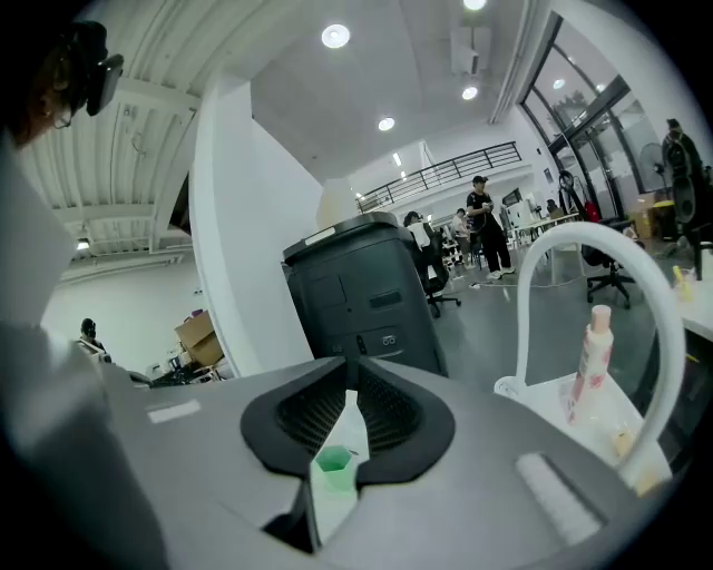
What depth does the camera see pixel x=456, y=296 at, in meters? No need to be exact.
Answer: It's roughly 2.51 m from the lens.
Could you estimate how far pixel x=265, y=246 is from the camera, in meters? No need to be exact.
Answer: Close to 0.63 m.
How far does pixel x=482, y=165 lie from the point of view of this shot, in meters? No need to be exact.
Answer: About 3.90 m from the camera.
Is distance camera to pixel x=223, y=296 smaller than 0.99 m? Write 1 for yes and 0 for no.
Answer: 1
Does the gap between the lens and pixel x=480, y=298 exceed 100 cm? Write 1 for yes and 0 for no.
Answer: 1
